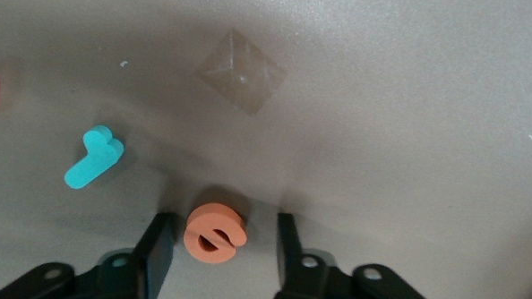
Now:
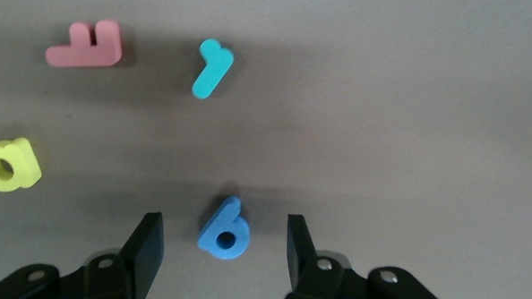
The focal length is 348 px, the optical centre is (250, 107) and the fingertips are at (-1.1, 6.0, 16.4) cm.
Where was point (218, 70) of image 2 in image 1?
[99, 163]
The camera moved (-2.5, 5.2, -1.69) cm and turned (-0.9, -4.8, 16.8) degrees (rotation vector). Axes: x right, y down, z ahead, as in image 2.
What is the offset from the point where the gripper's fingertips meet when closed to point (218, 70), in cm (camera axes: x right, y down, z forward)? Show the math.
In image 1: (99, 163)
Lens distortion: small
Corrected for the turn = (99, 163) rotated by (0.9, 4.8, -16.8) degrees = (153, 192)
Shift in y = 192 - 70 = 122 px
Pixels from centre = 192 - 107 = 85 px
Depth = (focal length * move down - pixels from centre * move ahead) / shift = (348 * 5.2 - 85 * (-1.69)) / 122 = (1809.6 - (-143.65)) / 122 = 1953.25 / 122 = 16.0 cm
Right of the camera = (x - centre x) * depth / focal length = (218 - 250) * 16.0 / 348 = -1.5 cm
Down from the camera = (y - centre y) * depth / focal length = (70 - 107) * 16.0 / 348 = -1.7 cm
Offset = (right, down, depth) - fingertips = (-1.5, -1.7, 16.0) - (-1.1, 6.0, 16.4) = (-0.4, -7.7, -0.4) cm
Between the fingers? no
